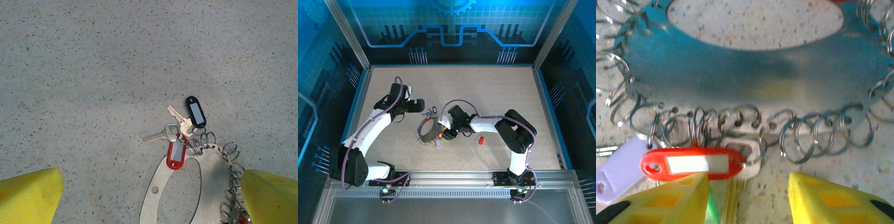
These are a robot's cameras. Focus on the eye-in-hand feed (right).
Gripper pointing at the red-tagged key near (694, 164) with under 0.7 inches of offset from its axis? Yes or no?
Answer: no
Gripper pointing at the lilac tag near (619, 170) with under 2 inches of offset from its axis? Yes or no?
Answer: no
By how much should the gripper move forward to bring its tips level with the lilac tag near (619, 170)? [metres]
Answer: 0.011 metres
